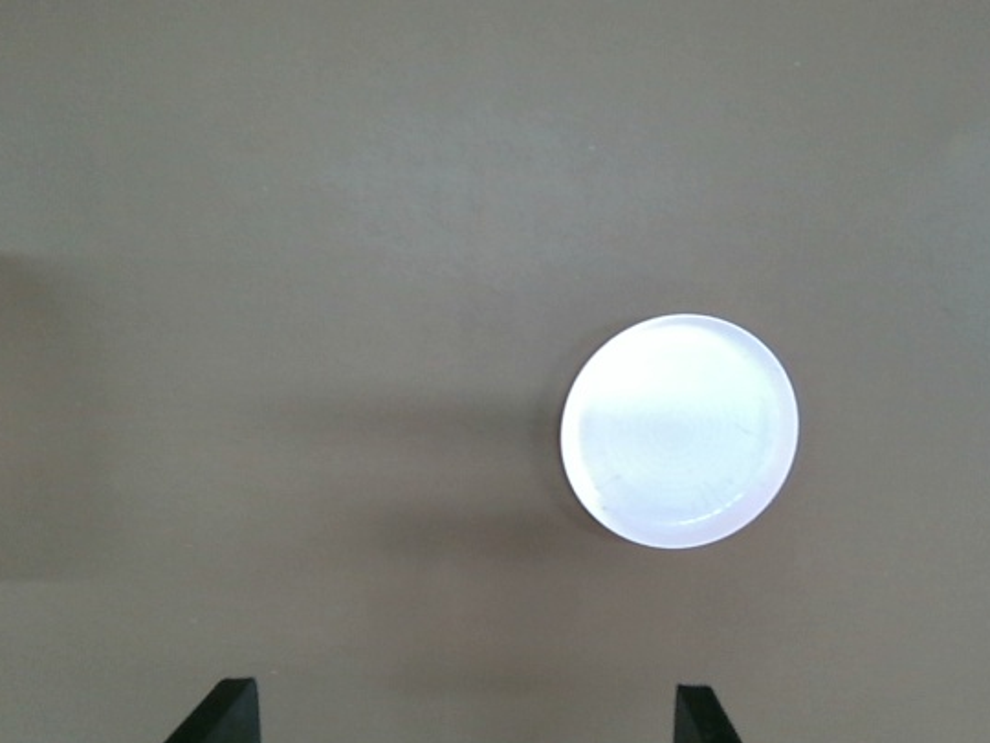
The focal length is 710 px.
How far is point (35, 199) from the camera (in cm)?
51.6
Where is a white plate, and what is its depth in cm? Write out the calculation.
Pixel: (681, 422)
Opposite edges: (594, 516), (763, 347)
Span in pixels = sqrt((763 - 594)^2 + (516 - 347)^2) = 239 px
Real span: about 18.4 cm
Distance = focal length * real span / span in pixels = 710 * 18.4 / 239 = 54.7 cm
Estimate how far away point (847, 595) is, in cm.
60.2
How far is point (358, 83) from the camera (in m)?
0.506
